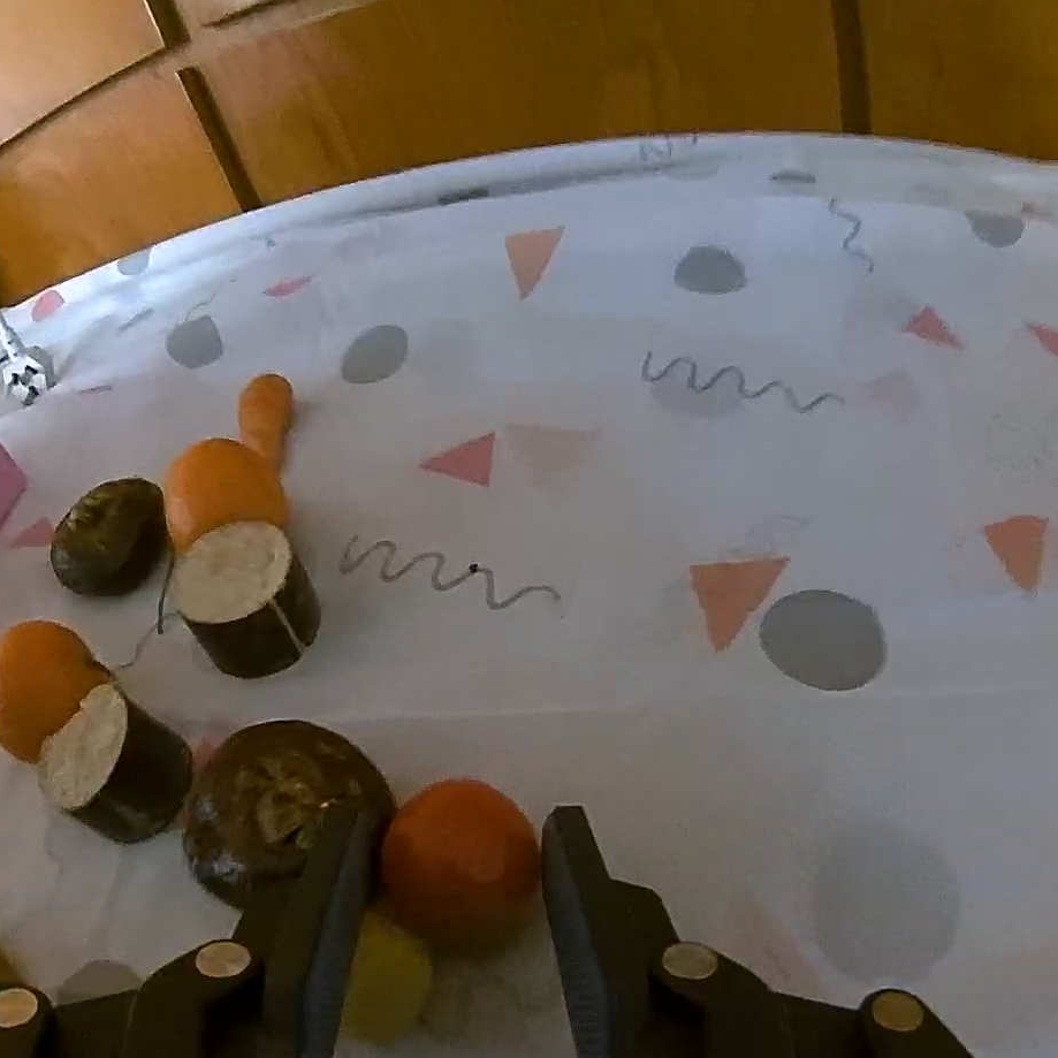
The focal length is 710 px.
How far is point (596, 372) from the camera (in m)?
0.227
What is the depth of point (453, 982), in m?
0.121
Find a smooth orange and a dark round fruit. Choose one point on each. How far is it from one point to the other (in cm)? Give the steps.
Smooth orange: at (464, 870), depth ≈ 11.1 cm
Dark round fruit: at (286, 824), depth ≈ 12.8 cm
Gap in the image plane ≈ 3.3 cm
Depth gap = 12.8 - 11.1 = 1.7 cm
Straight-line distance = sqrt(gap in the image plane^2 + depth gap^2) = sqrt(3.3^2 + 1.7^2) = 3.7 cm
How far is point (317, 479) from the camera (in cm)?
23.0
